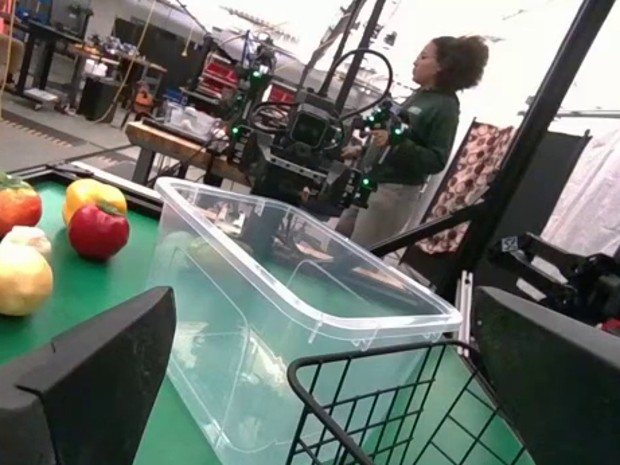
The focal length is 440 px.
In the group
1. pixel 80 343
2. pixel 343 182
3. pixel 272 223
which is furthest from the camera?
pixel 343 182

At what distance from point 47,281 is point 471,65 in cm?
207.4

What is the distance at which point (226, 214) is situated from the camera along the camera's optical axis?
0.468 m

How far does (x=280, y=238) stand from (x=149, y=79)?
562.9cm

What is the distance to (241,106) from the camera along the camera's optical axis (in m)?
0.582

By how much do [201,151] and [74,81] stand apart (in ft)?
15.428

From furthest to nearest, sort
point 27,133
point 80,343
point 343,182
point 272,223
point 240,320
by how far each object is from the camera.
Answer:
point 27,133, point 343,182, point 272,223, point 240,320, point 80,343

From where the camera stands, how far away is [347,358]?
0.823ft

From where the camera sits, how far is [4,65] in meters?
4.766

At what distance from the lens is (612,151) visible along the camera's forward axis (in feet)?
8.829

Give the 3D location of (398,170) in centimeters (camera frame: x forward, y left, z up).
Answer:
(211.0, -42.2, 30.0)

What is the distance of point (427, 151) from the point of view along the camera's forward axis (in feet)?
6.869

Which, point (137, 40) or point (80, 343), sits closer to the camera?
point (80, 343)

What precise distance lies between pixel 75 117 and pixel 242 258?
594.4cm

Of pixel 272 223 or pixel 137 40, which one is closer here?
pixel 272 223

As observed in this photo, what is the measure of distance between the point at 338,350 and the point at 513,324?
18.6 cm

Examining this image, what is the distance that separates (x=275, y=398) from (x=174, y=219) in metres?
0.174

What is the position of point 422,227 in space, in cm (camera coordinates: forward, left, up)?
(78.2, -19.9, 0.8)

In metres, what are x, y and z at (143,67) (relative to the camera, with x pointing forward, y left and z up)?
(5.286, 2.069, 2.043)

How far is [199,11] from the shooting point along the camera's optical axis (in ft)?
15.129

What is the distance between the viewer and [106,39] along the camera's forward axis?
5069mm

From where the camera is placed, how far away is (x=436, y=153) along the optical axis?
212.9 centimetres
